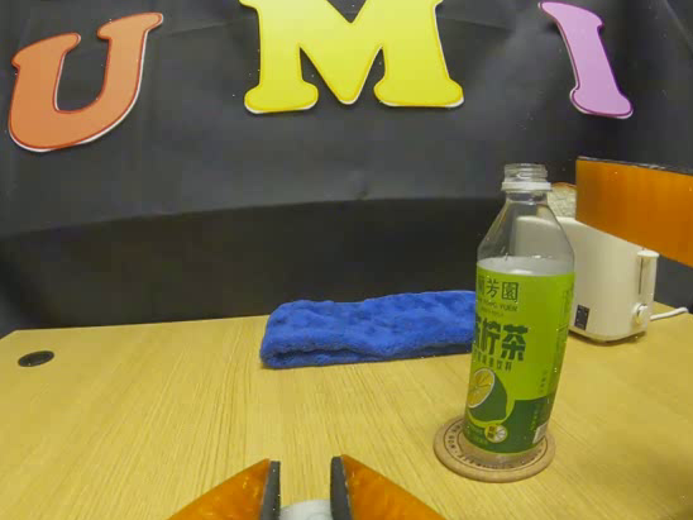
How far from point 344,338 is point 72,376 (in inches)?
12.46

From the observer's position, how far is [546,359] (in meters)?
0.199

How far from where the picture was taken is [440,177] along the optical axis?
596 mm

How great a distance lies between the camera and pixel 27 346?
0.452 meters

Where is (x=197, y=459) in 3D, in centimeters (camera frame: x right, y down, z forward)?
(-10.3, 16.0, 24.0)

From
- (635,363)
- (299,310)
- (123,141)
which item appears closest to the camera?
(635,363)

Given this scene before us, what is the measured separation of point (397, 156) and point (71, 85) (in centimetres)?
56.6

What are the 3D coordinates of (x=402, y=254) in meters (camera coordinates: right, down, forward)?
(0.085, -0.010, 0.606)

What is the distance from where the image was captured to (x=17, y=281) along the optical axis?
51.4 centimetres

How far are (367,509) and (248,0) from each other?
0.763 metres

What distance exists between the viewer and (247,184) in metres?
0.564

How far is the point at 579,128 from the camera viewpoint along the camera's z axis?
2.009 ft

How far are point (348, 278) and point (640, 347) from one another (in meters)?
0.425

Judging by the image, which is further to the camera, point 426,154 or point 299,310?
point 426,154

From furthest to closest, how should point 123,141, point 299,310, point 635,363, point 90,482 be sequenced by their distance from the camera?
1. point 123,141
2. point 299,310
3. point 635,363
4. point 90,482

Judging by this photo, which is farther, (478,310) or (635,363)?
(635,363)

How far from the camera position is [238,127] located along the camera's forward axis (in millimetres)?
561

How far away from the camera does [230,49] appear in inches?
21.85

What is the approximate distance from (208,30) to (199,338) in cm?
56.4

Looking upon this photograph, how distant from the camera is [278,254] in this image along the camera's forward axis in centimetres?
58.1

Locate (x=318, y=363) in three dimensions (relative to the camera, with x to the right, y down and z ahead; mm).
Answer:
(-29, 123, 410)

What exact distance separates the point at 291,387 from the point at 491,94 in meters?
0.585

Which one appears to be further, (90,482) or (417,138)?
(417,138)
